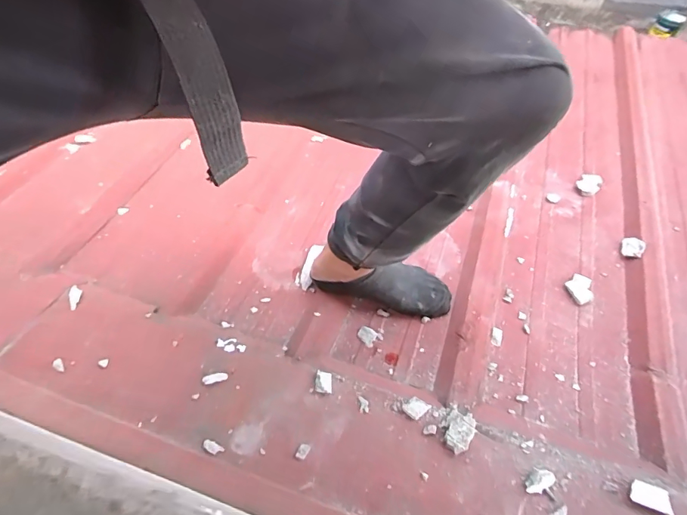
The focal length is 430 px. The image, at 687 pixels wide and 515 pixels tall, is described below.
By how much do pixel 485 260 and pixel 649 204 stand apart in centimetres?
41.7

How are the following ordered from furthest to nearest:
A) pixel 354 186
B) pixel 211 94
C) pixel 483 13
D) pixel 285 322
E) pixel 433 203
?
pixel 354 186 → pixel 285 322 → pixel 433 203 → pixel 483 13 → pixel 211 94

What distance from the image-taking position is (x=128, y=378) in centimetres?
64.5

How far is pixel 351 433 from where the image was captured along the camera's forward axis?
0.60m

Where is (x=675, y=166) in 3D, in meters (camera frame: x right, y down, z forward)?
(0.860, -0.236, 1.118)

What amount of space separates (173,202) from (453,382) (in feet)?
2.33

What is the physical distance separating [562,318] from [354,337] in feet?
1.20

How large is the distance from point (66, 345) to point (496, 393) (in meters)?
0.68

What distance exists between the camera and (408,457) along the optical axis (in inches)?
23.02

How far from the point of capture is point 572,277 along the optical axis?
0.82m

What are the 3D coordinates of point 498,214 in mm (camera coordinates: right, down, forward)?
(326, -90, 908)

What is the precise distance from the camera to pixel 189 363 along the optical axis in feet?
2.18

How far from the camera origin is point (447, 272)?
0.82 m

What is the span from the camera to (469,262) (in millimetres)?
827

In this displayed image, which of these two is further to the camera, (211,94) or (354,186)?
(354,186)

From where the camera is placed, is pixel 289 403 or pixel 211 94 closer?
pixel 211 94

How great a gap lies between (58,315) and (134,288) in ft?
0.42

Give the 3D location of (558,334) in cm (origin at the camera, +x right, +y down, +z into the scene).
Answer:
(36.7, 13.2, 73.6)

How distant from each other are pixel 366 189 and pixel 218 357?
0.35 metres

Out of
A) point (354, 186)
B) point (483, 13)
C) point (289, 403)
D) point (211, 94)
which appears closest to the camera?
point (211, 94)

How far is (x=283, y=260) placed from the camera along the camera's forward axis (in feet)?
2.85

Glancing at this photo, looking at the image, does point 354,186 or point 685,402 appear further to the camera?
point 354,186

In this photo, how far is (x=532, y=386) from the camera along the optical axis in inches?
26.47
